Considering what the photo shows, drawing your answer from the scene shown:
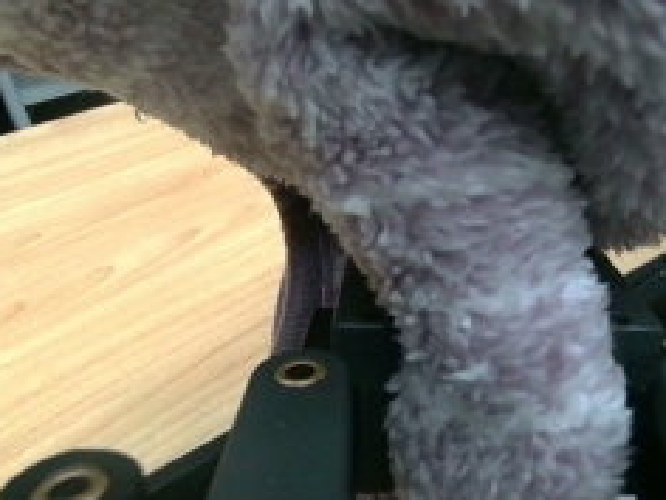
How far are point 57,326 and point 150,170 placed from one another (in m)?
0.152

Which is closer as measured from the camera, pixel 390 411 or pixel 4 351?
pixel 390 411

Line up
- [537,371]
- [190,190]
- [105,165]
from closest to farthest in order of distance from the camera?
[537,371]
[190,190]
[105,165]

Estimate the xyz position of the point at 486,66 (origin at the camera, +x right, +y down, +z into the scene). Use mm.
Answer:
(16, -19, 62)

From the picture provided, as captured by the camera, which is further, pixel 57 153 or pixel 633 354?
pixel 57 153

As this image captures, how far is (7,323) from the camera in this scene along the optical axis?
0.972 feet

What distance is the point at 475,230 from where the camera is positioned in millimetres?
64

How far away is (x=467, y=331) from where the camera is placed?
0.066 metres

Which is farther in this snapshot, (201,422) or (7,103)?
(7,103)

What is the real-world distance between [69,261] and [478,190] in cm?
30.9

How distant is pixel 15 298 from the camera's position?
31.1 centimetres

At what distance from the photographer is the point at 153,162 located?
1.394 ft

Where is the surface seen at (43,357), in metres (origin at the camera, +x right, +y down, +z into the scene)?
(-0.120, 0.045, 0.274)

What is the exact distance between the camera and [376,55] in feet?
0.198

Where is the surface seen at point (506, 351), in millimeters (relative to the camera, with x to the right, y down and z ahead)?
(19, 11, 65)

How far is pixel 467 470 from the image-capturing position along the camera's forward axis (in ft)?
0.223

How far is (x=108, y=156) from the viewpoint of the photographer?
43.8cm

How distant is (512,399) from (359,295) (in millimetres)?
27

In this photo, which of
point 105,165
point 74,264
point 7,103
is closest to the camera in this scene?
point 74,264

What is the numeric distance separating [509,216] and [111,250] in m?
0.305

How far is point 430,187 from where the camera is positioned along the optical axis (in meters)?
0.064

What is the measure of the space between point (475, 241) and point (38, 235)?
1.129 feet
